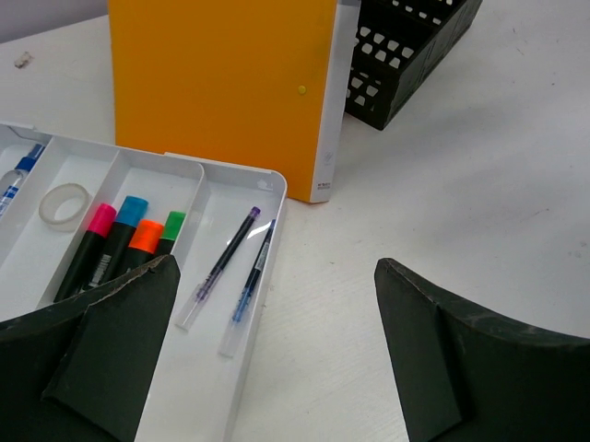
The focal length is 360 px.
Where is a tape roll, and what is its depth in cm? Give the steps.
Position in the image: (70, 191)
Opposite edges: (51, 226), (75, 184)
Apparent size = √((75 - 51)² + (226 - 184)²) = 48 px
True size ≈ 5.1 cm
Distance = focal length · true size / apparent size = 360 · 5.1 / 48 = 38.2 cm
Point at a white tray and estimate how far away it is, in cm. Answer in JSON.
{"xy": [194, 398], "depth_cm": 31.3}
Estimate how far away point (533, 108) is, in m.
0.458
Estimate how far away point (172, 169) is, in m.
0.399
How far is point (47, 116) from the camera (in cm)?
45.7
